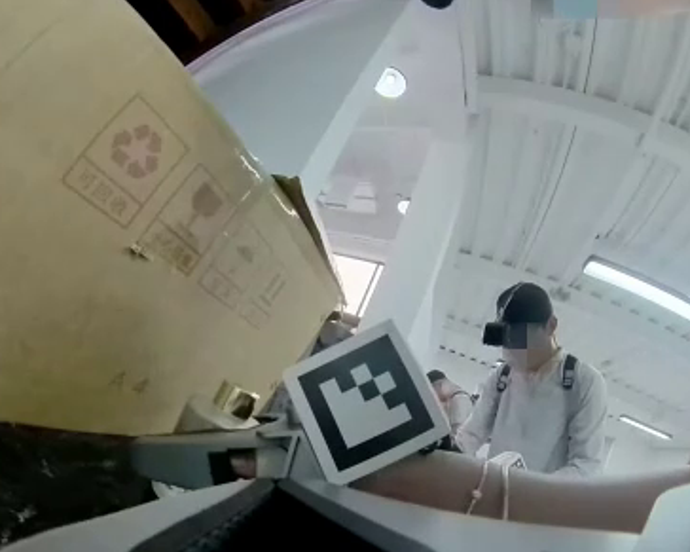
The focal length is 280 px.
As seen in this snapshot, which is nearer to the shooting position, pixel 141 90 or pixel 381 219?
pixel 141 90

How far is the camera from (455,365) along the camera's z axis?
546.1cm

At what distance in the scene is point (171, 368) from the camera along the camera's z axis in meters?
0.21

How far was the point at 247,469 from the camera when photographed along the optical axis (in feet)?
0.41

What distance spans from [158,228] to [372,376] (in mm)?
167

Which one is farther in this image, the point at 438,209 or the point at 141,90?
the point at 438,209

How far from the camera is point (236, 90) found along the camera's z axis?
113.8 centimetres

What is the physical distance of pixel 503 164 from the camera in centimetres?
214.3

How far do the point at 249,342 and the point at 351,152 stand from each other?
3256mm

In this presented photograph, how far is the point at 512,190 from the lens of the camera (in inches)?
91.05

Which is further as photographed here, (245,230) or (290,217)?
(290,217)

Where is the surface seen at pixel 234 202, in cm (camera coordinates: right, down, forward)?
(-8.6, -6.2, 22.0)

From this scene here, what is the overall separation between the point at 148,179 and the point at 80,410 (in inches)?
7.12

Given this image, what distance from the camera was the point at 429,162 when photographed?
1834 millimetres

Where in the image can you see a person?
[531,393]

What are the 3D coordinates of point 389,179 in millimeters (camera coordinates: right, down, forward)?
(528, -1117, 3407)

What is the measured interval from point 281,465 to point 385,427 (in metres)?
0.06

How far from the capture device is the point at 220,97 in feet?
3.79
